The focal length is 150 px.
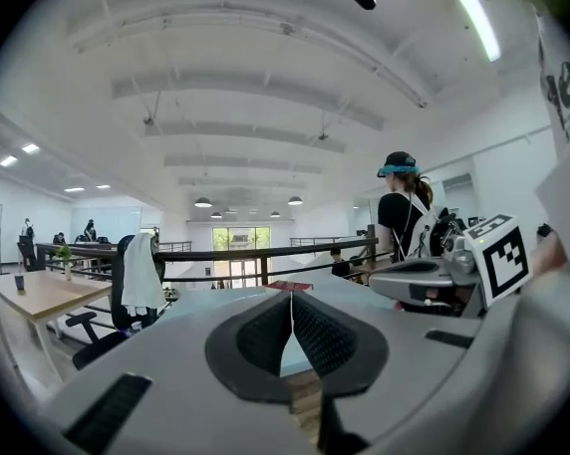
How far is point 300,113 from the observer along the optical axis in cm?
286.0

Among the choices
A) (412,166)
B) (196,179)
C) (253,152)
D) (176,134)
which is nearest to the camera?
(412,166)

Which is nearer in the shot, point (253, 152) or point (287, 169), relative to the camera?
point (253, 152)

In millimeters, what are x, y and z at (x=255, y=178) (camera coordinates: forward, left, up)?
(5925, 1221, 2005)

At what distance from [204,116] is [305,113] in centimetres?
232.1

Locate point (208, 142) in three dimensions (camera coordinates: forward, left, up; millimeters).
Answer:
(3642, 2183, 2372)

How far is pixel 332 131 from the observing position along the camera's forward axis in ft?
11.30

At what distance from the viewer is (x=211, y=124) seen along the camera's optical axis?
119.70 inches

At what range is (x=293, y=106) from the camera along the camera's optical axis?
8.658 feet

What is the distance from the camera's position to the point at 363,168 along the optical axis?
12.874 ft

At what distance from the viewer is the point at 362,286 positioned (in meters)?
0.91

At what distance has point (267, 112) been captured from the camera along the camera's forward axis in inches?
110.52

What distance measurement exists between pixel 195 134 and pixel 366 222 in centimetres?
602.8

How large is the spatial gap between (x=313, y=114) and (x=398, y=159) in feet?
10.18

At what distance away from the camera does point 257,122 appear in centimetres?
314.2

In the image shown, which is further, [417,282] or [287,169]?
[287,169]

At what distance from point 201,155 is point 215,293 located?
4774 mm

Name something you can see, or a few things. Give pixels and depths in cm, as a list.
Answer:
- red book (289, 287): 91.3 cm
